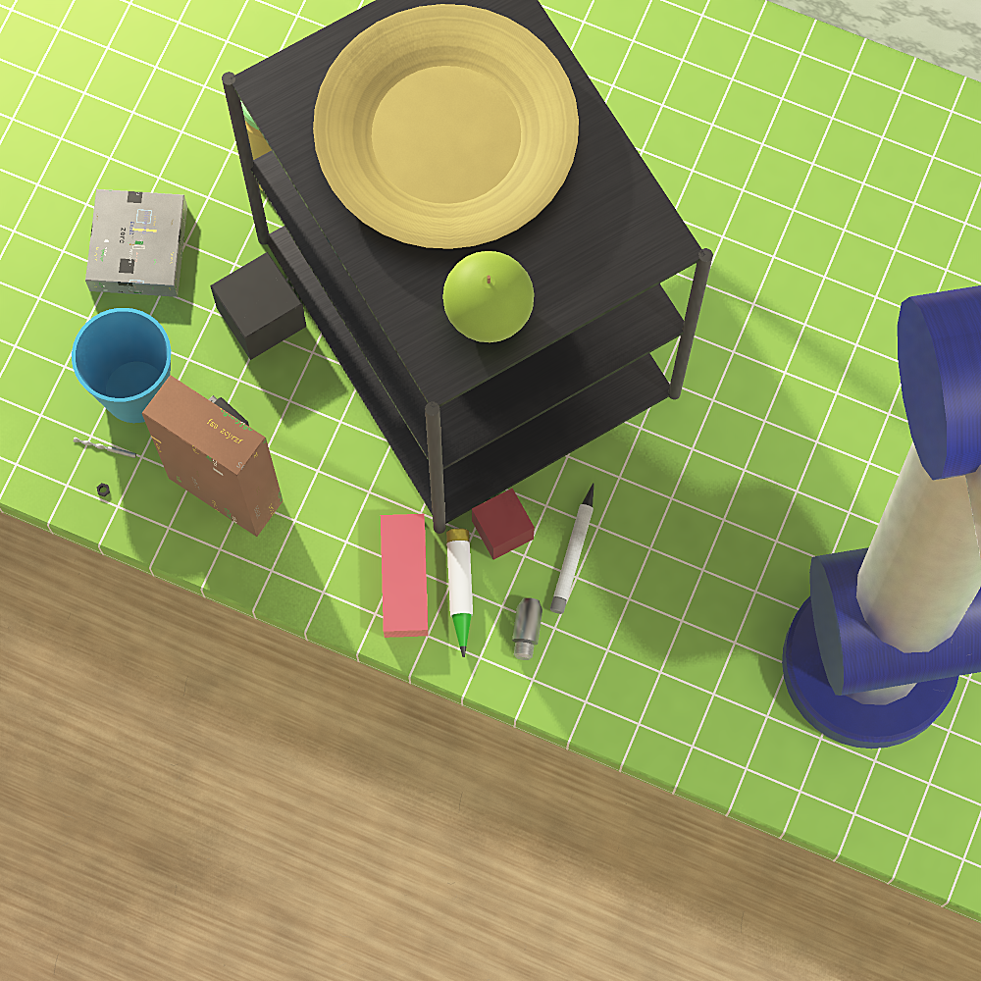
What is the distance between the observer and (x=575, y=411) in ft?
7.074

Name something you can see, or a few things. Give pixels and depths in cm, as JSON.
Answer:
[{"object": "block", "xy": [502, 524], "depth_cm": 209.5}]

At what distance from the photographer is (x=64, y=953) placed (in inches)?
105.19

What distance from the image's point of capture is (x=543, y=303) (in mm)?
1849

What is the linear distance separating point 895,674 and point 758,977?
856mm

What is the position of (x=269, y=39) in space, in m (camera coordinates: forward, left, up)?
(2.256, 0.193, 0.394)

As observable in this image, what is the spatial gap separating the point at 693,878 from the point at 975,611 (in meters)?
0.887

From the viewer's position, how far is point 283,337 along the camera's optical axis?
7.129 ft

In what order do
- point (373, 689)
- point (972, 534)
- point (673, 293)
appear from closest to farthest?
1. point (972, 534)
2. point (673, 293)
3. point (373, 689)

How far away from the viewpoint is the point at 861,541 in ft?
6.993

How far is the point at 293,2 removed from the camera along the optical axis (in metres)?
2.266

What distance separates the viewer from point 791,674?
2067mm

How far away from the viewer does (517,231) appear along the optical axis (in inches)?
73.41

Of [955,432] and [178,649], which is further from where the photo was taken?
[178,649]

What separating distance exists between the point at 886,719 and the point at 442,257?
53.2cm

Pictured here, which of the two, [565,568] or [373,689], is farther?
[373,689]

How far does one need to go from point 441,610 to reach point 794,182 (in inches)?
19.03

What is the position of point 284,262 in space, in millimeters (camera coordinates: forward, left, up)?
(2192, 175, 194)
